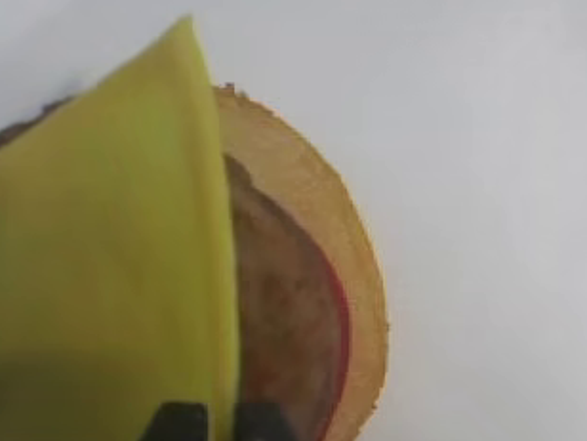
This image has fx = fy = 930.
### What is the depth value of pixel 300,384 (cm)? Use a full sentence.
The estimated depth of pixel 300,384 from the camera is 16.7 cm.

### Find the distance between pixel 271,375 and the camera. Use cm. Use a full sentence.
Pixel 271,375 has a depth from the camera of 16.6 cm.

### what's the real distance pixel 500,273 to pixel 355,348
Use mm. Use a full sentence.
The distance separating pixel 500,273 and pixel 355,348 is roughly 43 mm.

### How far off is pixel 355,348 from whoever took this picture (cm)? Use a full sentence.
Pixel 355,348 lies at roughly 18.2 cm from the camera.

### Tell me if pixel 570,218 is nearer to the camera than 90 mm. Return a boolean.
false

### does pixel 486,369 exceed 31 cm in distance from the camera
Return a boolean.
false

